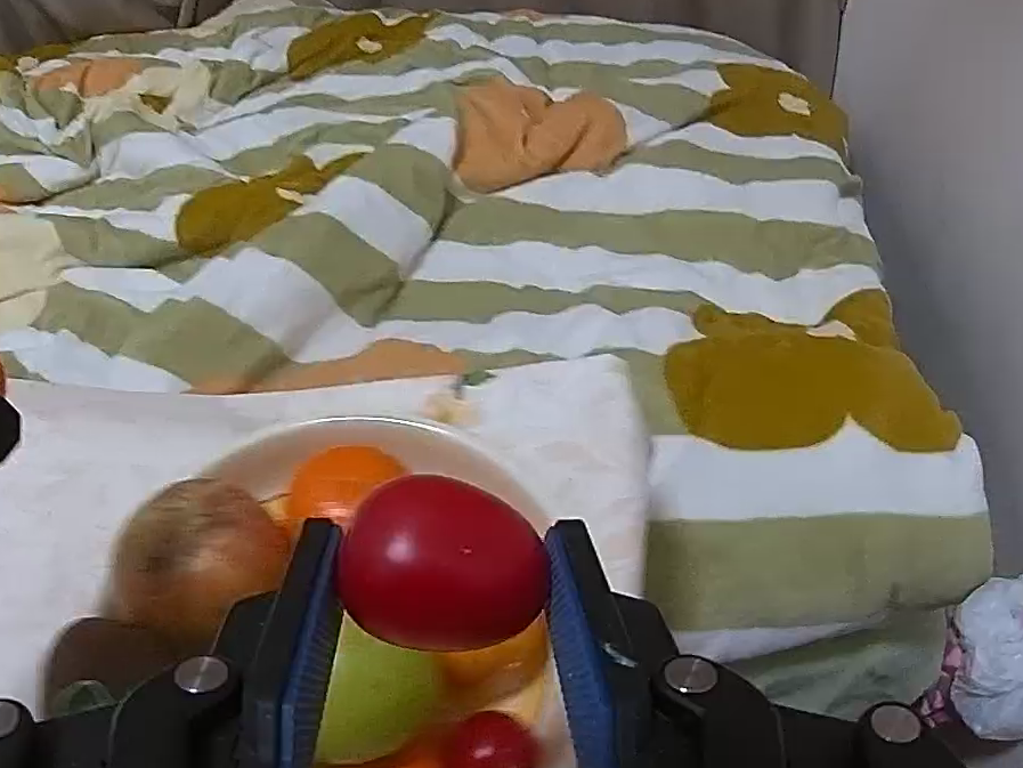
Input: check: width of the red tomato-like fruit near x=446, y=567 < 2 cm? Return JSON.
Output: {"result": false}
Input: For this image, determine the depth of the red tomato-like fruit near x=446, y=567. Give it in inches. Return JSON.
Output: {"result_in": 4.1}
